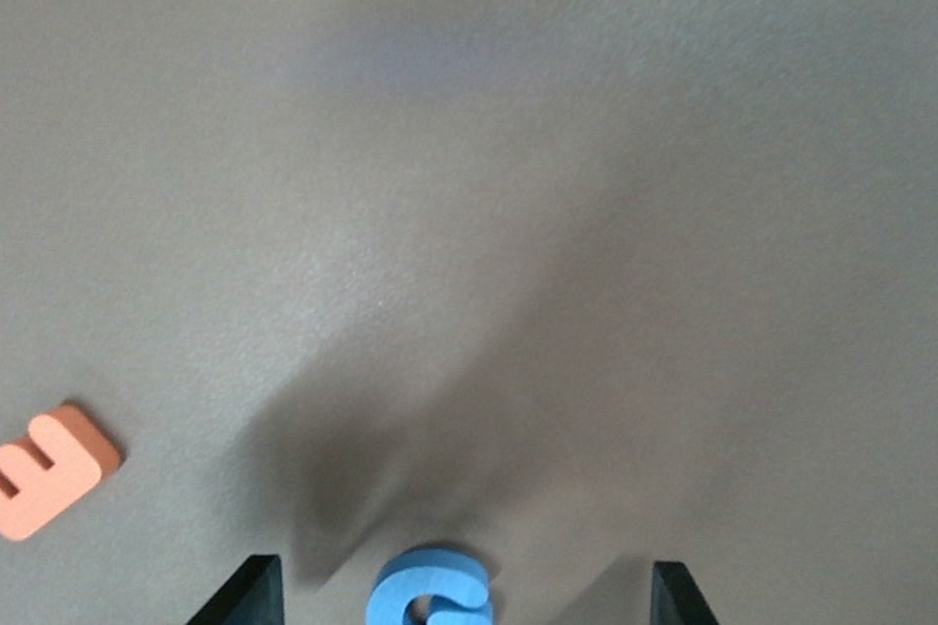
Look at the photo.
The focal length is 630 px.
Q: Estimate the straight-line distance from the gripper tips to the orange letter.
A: 105 mm
